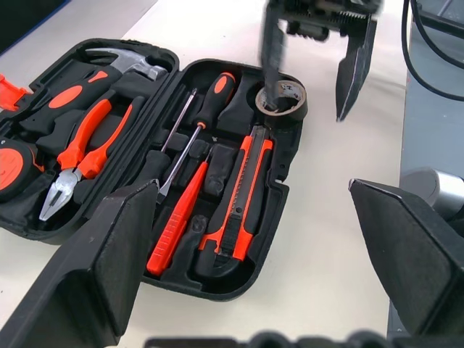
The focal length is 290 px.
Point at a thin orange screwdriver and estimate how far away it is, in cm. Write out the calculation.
Location: (179, 215)
Endpoints: (153, 274), (206, 162)
Apparent size = √((206 − 153)² + (274 − 162)²) = 124 px
Real size ≈ 10.4 cm
Distance = focal length × real size / apparent size = 290 × 10.4 / 124 = 24.3 cm
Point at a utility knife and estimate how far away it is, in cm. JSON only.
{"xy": [243, 190], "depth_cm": 24.2}
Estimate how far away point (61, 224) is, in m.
0.23
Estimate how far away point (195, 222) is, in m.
0.23
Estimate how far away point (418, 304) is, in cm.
6.7
